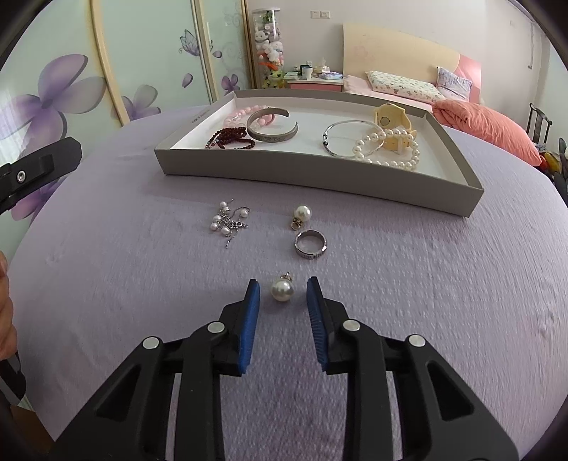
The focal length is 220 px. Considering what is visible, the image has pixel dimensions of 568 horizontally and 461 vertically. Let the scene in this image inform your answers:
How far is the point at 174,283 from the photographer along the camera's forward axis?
136 mm

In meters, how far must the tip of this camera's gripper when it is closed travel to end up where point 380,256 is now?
0.07

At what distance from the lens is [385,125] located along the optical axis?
255 millimetres

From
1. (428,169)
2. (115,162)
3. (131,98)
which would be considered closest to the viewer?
(428,169)

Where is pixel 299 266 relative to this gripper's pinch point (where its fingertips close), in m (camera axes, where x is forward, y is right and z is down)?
(0.010, 0.010, -0.013)

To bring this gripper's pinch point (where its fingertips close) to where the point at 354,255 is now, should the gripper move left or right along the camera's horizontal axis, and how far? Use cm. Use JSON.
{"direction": "right", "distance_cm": 4.7}

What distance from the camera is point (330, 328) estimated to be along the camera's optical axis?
0.243ft

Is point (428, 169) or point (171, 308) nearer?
point (171, 308)

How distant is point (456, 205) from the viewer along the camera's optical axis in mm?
147

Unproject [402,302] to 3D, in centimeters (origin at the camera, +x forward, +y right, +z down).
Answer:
(11.7, 7.4, 4.5)

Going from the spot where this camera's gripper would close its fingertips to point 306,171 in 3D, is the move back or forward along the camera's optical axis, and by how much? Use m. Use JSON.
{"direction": "forward", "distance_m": 0.042}

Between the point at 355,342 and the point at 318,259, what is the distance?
0.258 feet

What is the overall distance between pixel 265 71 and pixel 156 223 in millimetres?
2053

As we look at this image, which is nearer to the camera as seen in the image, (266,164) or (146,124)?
(266,164)

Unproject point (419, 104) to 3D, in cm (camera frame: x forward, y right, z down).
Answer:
(119.7, 102.3, -94.7)

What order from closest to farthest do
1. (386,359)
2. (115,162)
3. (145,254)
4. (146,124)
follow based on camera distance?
(386,359) → (145,254) → (115,162) → (146,124)

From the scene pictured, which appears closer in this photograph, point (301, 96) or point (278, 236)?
point (278, 236)

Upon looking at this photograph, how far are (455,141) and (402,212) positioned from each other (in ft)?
0.81

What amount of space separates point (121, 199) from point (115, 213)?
0.02 m

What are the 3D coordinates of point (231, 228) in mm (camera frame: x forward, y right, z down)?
(163, -39, -1)

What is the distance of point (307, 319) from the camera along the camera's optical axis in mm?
117

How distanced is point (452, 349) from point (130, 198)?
1.054ft

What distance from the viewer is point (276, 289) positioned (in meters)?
0.12

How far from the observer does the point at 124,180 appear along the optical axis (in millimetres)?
230

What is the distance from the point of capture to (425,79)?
1.36m

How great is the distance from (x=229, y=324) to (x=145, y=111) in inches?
42.88

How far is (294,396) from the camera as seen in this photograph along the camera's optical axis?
89 millimetres
